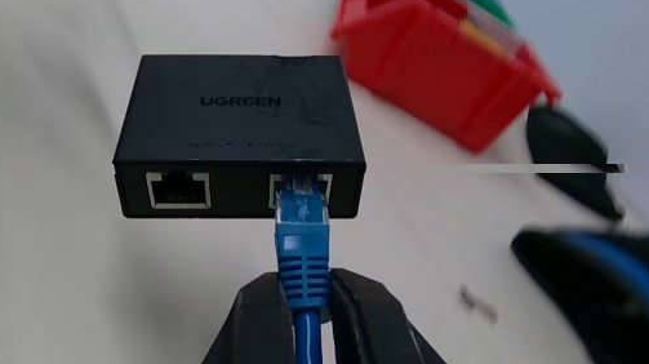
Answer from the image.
The physical width of the small black box at [216, 125] comes out to 2.2 inches.
